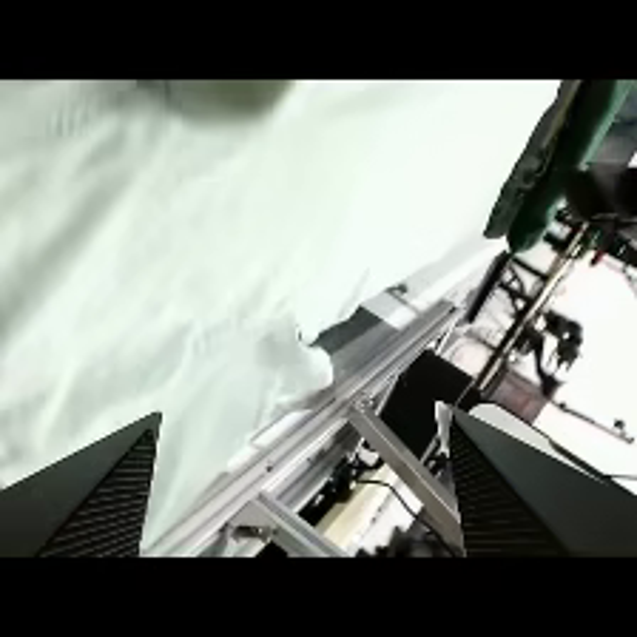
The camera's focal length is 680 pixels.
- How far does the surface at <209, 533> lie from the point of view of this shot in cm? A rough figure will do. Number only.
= 50
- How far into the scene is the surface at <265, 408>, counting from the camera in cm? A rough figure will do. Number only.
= 48
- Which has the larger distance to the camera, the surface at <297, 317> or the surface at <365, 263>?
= surface at <365, 263>
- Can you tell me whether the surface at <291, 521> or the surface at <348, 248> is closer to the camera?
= surface at <348, 248>
